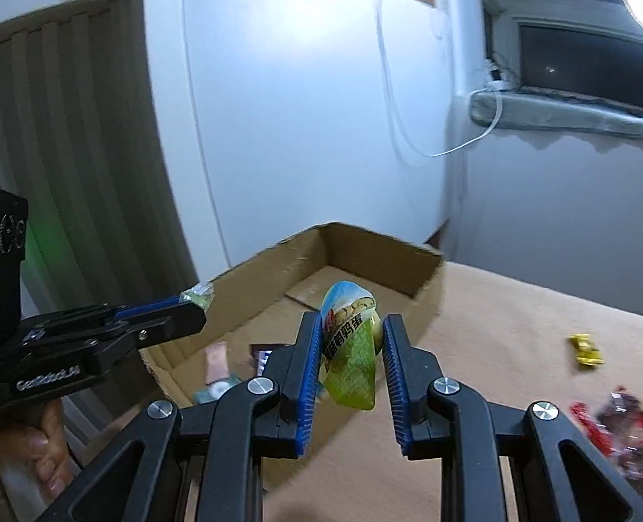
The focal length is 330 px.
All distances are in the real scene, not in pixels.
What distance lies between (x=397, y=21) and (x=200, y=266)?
48.4 cm

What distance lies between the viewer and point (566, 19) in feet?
2.559

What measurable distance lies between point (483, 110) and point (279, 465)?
29.21 inches

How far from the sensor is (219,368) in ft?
0.934

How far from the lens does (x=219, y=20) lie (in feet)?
0.776

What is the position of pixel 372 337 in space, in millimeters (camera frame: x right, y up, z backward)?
(17, -26, -108)

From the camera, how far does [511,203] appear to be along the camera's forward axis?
67.6 centimetres

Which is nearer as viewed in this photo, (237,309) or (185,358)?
(185,358)

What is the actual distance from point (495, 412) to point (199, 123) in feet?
0.965

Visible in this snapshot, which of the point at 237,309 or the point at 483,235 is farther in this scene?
the point at 483,235

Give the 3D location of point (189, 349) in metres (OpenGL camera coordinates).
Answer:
(-0.132, -0.089, -0.303)

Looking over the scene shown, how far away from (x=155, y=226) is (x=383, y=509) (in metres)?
0.353

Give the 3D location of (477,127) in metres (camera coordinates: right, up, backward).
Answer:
(0.349, 0.301, -0.645)

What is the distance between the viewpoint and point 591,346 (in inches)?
9.02

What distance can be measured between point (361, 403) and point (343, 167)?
375mm

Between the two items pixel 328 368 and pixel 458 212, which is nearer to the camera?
pixel 328 368

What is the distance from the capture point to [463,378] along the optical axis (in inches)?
9.95

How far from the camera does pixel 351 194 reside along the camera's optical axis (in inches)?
18.51

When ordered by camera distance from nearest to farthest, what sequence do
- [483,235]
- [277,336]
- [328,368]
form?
[328,368]
[277,336]
[483,235]

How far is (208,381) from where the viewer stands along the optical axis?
0.898ft

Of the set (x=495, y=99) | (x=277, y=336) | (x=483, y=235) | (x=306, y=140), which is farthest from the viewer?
(x=483, y=235)

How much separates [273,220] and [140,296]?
21.2cm

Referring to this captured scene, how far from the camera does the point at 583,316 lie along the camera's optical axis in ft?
0.901
